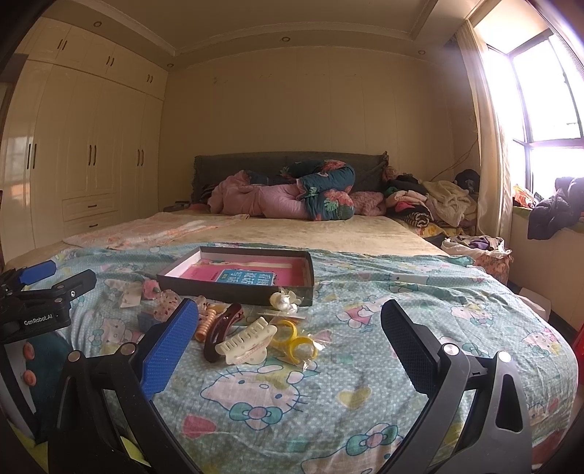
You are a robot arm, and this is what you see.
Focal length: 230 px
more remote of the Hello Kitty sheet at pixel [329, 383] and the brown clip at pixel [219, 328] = brown clip
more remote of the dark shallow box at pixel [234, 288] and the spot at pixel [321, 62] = spot at pixel [321, 62]
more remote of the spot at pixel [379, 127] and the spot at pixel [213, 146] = spot at pixel [213, 146]
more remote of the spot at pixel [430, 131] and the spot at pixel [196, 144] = spot at pixel [196, 144]
